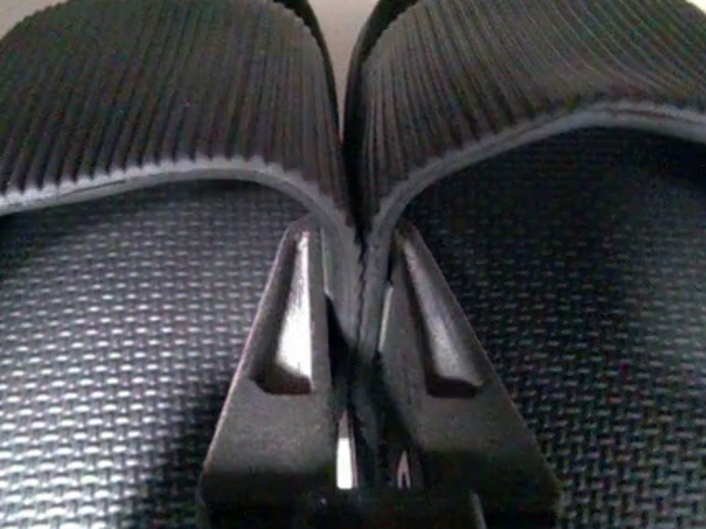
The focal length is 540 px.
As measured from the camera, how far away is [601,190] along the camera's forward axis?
0.21m

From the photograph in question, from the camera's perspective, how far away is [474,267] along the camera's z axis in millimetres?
203

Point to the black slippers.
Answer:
(99,343)

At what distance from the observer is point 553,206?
0.21m

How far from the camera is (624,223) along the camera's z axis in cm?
21.6

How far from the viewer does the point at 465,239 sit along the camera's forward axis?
20.6 cm

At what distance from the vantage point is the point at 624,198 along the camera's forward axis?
0.21 m

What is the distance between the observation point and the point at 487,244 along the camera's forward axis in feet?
0.68

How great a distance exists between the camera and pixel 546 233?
21.2 centimetres
